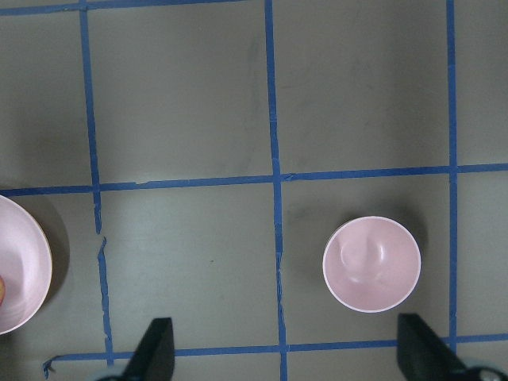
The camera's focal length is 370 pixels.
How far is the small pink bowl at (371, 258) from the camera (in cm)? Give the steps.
Actual size ≈ 12.0 cm
Opposite edges: (323, 264), (420, 264)
Size in pixels = 420 - 323 = 97 px
Depth = focal length * actual size / size in pixels = 370 * 12.0 / 97 = 45.8 cm
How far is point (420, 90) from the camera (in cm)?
48.5
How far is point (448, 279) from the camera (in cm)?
50.9
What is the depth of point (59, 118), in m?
0.491
